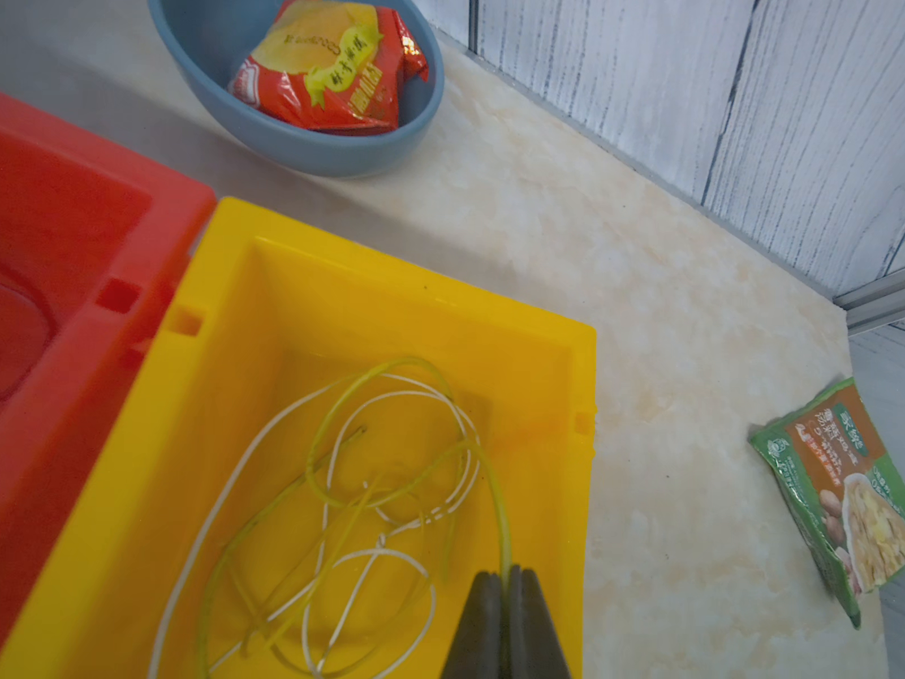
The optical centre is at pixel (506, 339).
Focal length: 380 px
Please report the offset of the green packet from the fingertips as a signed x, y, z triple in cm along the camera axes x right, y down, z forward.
(25.5, 5.4, 17.7)
